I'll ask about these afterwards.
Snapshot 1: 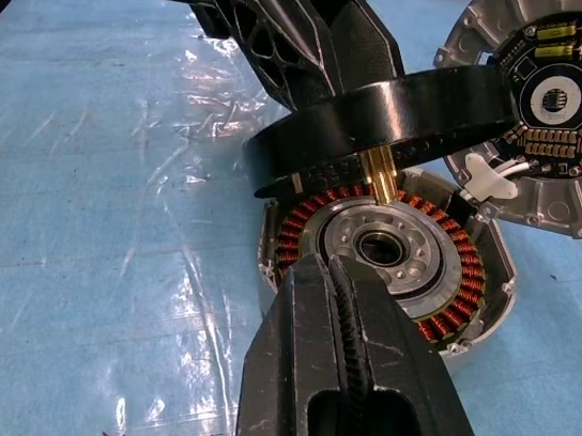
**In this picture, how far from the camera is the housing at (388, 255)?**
15 centimetres

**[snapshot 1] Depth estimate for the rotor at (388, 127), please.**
9 centimetres

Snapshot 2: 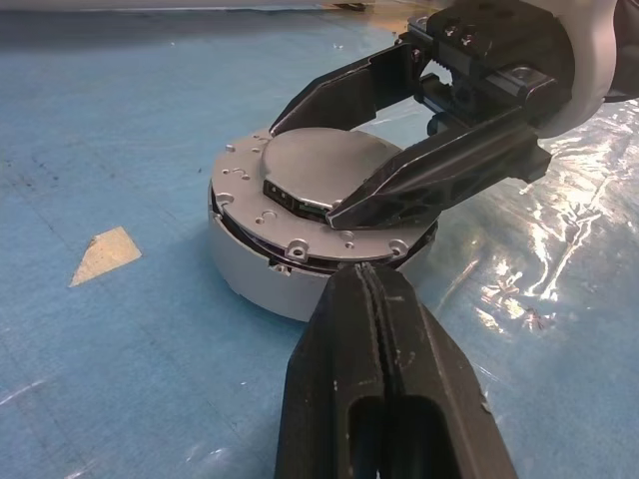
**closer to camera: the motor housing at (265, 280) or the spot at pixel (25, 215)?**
The motor housing at (265, 280)

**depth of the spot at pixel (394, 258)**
13 centimetres

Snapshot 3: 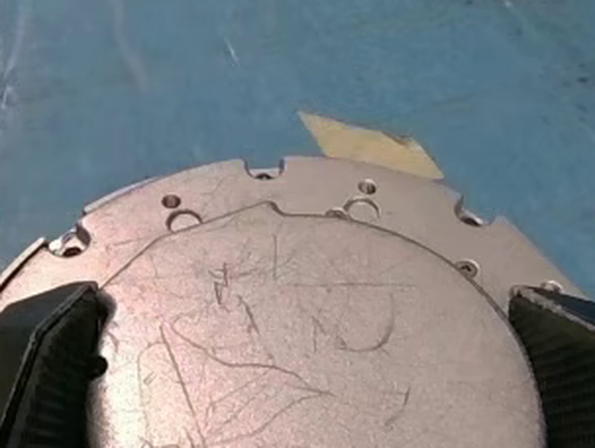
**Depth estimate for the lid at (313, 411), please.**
9 centimetres

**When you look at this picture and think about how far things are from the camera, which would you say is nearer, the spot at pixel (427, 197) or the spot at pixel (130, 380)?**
The spot at pixel (130, 380)

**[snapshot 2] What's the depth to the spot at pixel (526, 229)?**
23 centimetres

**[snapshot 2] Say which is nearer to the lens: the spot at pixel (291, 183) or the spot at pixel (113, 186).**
The spot at pixel (291, 183)

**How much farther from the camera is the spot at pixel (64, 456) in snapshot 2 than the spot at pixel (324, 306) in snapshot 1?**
3 centimetres

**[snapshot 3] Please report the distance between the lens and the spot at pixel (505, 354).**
10 centimetres

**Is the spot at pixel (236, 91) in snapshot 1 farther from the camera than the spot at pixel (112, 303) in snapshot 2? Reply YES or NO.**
YES

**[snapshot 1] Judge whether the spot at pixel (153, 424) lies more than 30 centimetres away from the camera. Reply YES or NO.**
NO

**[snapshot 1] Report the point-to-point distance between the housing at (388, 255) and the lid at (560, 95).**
8 centimetres

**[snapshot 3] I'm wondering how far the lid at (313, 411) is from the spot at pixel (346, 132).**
11 centimetres

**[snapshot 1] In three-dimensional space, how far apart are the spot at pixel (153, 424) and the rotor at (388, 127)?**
12 centimetres

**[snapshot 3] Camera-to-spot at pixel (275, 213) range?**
11 centimetres

